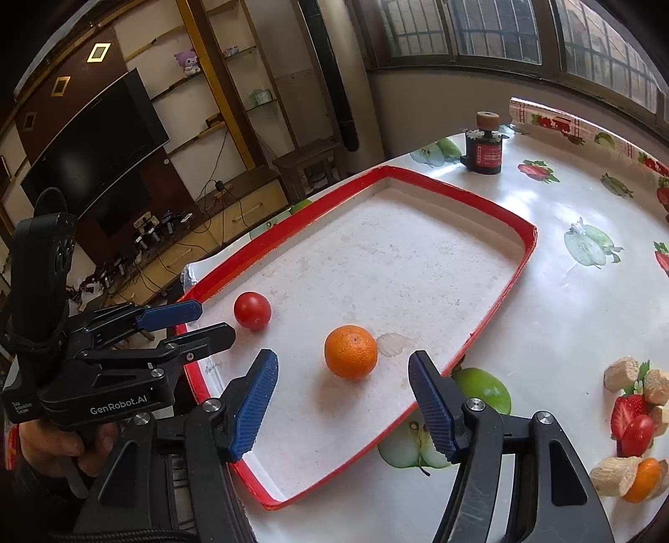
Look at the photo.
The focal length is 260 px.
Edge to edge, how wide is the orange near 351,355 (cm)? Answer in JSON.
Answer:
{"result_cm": 3.3}
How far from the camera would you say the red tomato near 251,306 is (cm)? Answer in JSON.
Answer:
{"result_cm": 19.3}
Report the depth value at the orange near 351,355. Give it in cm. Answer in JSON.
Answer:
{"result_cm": 14.8}
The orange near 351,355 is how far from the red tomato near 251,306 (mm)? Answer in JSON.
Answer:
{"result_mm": 92}
